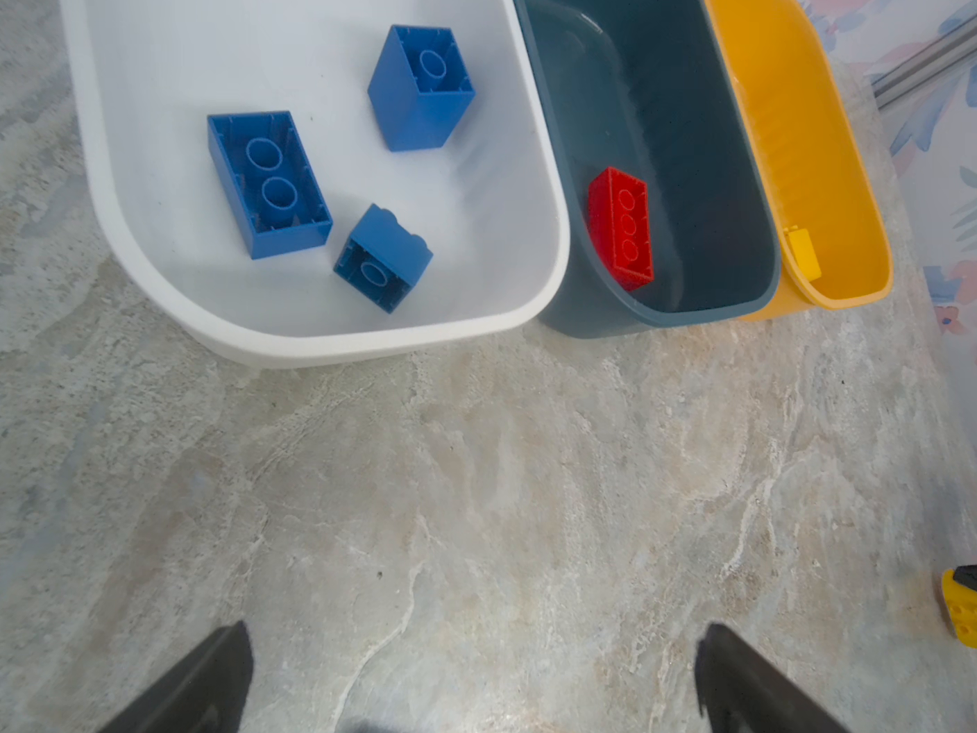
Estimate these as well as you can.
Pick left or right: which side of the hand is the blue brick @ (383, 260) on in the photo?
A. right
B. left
B. left

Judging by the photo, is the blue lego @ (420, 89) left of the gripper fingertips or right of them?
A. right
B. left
B. left

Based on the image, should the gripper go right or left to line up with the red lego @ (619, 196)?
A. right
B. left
A. right

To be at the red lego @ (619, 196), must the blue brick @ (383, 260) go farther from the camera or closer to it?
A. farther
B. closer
A. farther

